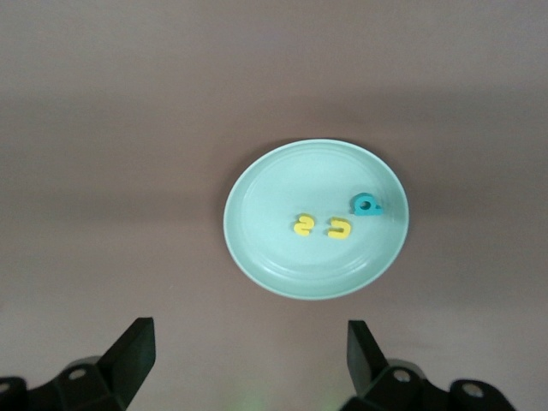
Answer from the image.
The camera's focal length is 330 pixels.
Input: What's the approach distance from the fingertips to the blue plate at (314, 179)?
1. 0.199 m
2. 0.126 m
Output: 1. 0.199 m
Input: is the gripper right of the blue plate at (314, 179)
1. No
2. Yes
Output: 1. No
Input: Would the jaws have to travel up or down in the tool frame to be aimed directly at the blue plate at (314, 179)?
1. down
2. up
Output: 2. up
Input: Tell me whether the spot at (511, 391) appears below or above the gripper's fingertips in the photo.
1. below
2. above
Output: 1. below
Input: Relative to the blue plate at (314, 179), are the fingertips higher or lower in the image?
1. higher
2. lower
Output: 2. lower
